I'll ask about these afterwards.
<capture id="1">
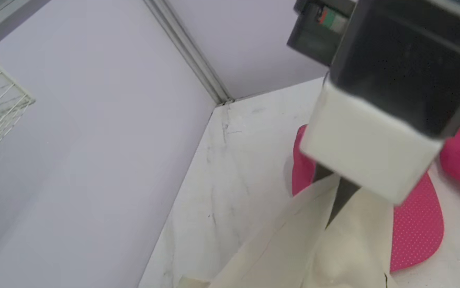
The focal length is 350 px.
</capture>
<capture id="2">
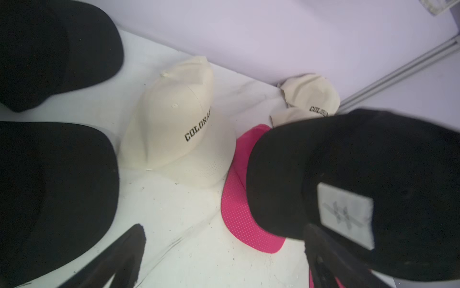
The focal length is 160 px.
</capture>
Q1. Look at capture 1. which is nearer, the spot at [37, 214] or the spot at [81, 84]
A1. spot at [37, 214]

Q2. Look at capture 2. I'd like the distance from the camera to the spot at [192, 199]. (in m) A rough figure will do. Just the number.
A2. 0.29

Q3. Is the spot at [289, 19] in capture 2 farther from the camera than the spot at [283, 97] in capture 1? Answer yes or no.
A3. no

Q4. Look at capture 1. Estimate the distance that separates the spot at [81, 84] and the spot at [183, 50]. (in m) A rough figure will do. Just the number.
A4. 0.27

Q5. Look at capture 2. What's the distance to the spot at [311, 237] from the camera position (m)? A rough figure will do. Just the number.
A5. 0.09

